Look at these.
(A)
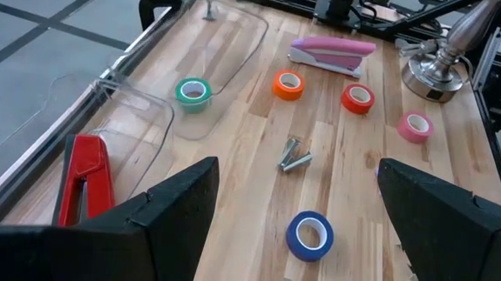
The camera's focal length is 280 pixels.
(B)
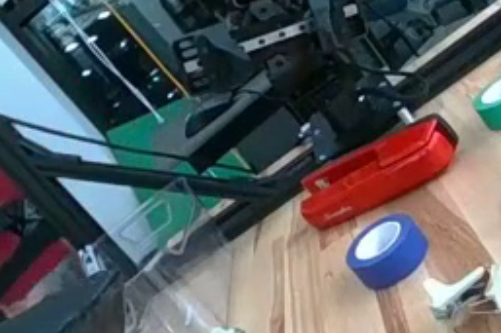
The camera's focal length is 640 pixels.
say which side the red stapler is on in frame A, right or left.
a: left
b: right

a

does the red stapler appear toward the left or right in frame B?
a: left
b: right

b

